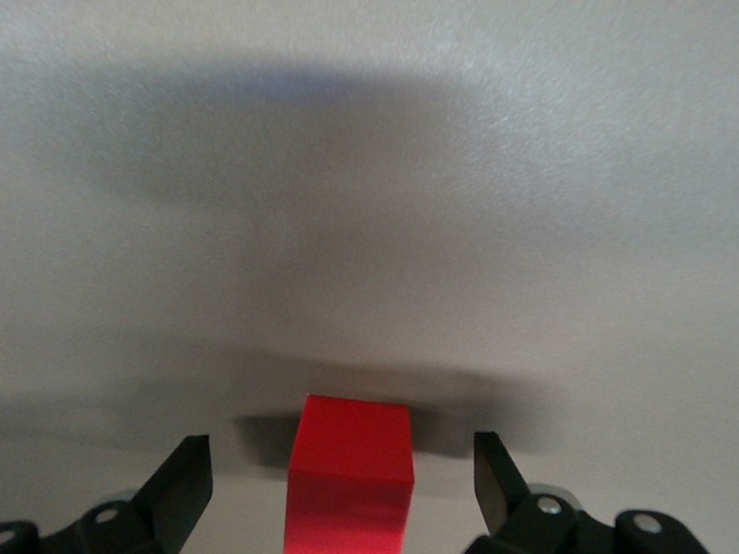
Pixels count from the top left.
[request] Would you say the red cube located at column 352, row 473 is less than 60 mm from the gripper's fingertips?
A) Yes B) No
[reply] A
